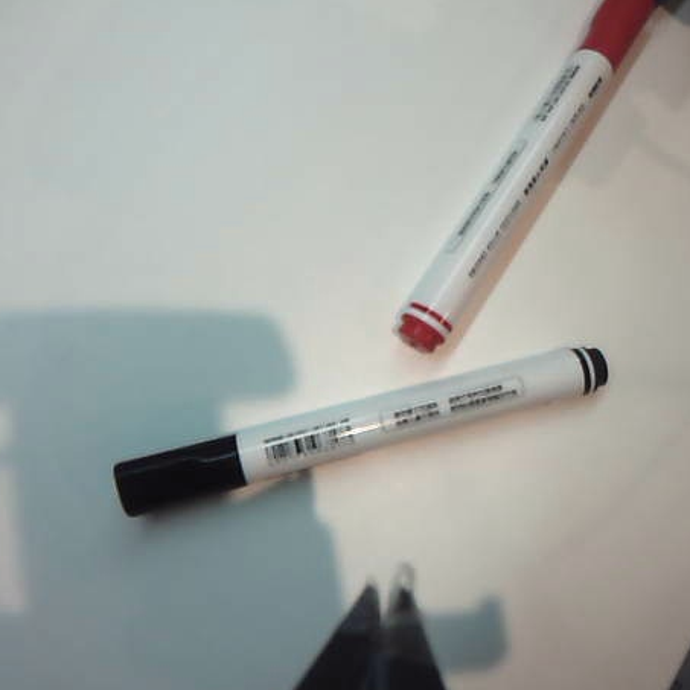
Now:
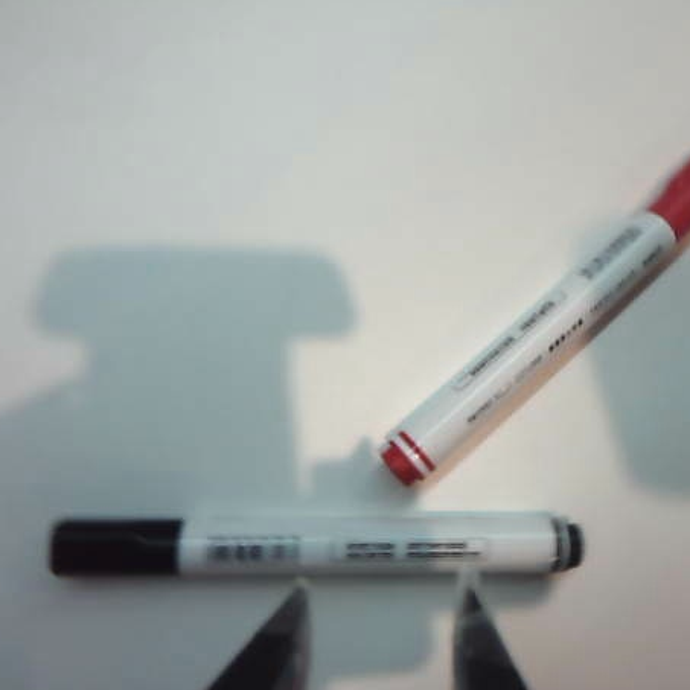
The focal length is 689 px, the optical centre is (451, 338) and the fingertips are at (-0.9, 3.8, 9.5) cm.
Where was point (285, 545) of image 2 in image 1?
[338, 429]
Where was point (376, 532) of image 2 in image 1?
[417, 396]
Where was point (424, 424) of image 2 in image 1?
[431, 289]
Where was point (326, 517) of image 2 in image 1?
[366, 396]
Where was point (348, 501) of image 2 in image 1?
[381, 382]
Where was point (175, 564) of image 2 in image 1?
[240, 472]
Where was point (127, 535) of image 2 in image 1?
[185, 458]
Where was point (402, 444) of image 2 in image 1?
[416, 312]
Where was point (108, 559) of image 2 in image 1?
[176, 483]
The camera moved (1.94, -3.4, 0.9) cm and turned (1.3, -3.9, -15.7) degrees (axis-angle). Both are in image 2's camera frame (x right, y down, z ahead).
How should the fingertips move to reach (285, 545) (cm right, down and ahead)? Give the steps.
Same point in image 1: (338, 429)
Lens distortion: small
Corrected for the turn = (338, 429) rotated by (-1.3, 3.9, 15.7) degrees = (363, 416)
Shift in y = 416 − 545 = -129 px
Pixels from centre = 416 − 338 = 78 px
Depth = (focal length × move down − pixels from centre × move ahead) ÷ shift = (689 × (-3.4) − 78 × 0.9) ÷ (-129) = (-2342.6 − 70.2) ÷ (-129) = -2412.8 ÷ (-129) = 18.7 cm
Right of the camera = (x − centre x) × depth ÷ focal length = (285 − 451) × 18.7 ÷ 689 = -4.5 cm
Down from the camera = (y − centre y) × depth ÷ focal length = (545 − 338) × 18.7 ÷ 689 = 5.6 cm
Offset = (right, down, depth) − fingertips = (-4.5, 5.6, 18.7) − (-0.9, 3.8, 9.5) = (-3.6, 1.8, 9.2) cm
Between the fingers? no
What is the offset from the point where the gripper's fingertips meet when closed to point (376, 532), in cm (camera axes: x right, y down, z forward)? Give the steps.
Same point in image 1: (417, 396)
Lens distortion: small
Corrected for the turn = (417, 396) rotated by (-1.3, 3.9, 15.7) degrees = (447, 406)
Shift in y = 406 − 532 = -126 px
Pixels from centre = 406 − 338 = 68 px
Depth = (focal length × move down − pixels from centre × move ahead) ÷ shift = (689 × (-3.4) − 68 × 0.9) ÷ (-126) = (-2342.6 − 61.2) ÷ (-126) = -2403.8 ÷ (-126) = 19.1 cm
Right of the camera = (x − centre x) × depth ÷ focal length = (376 − 451) × 19.1 ÷ 689 = -2.1 cm
Down from the camera = (y − centre y) × depth ÷ focal length = (532 − 338) × 19.1 ÷ 689 = 5.4 cm
Offset = (right, down, depth) − fingertips = (-2.1, 5.4, 19.1) − (-0.9, 3.8, 9.5) = (-1.2, 1.6, 9.6) cm
Between the fingers? no
